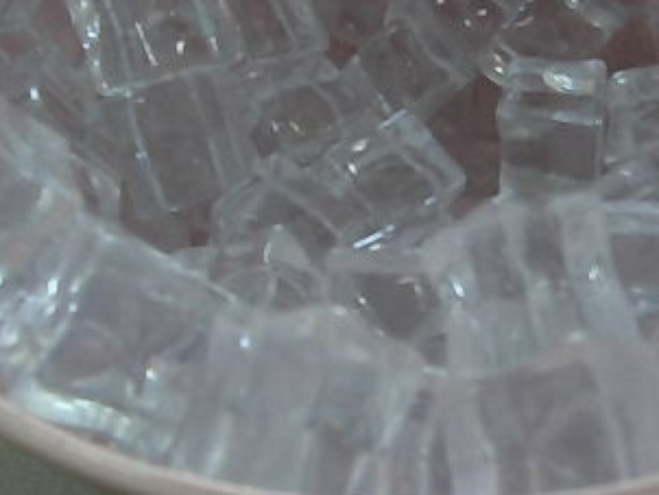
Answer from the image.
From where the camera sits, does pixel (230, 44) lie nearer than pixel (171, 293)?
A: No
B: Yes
A: No
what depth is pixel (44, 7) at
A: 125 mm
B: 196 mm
B: 196 mm
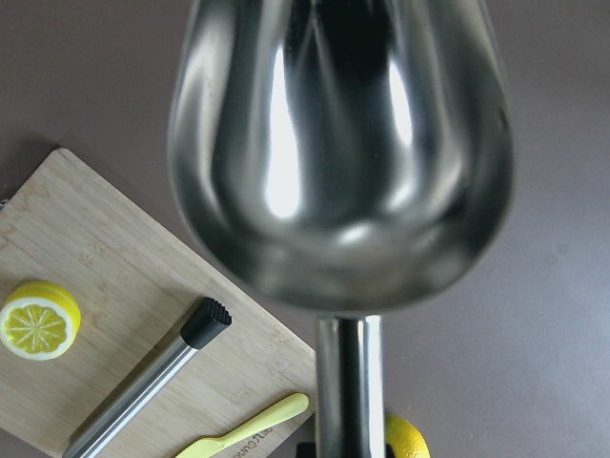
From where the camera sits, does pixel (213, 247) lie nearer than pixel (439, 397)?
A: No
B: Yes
B: Yes
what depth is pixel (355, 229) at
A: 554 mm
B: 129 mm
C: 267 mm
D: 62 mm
B: 129 mm
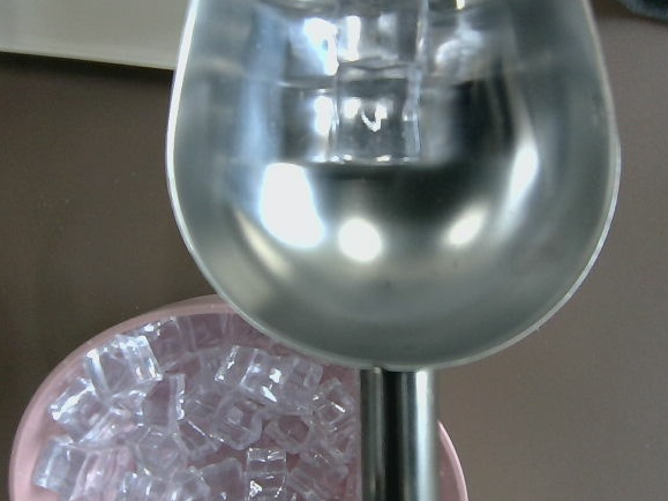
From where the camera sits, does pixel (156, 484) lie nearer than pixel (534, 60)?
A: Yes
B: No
B: No
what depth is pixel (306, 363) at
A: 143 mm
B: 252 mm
B: 252 mm
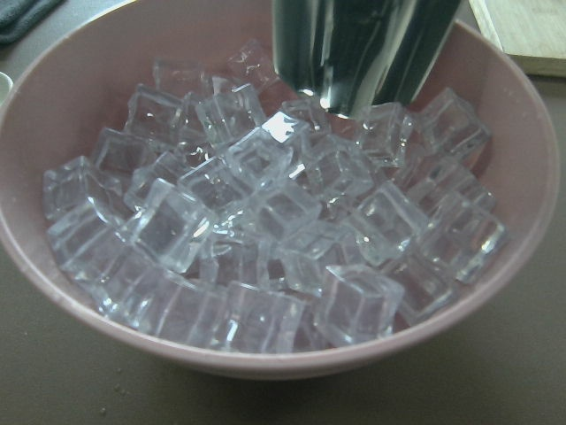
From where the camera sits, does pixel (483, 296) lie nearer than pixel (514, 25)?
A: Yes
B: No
A: Yes
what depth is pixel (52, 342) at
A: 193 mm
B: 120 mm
A: 193 mm
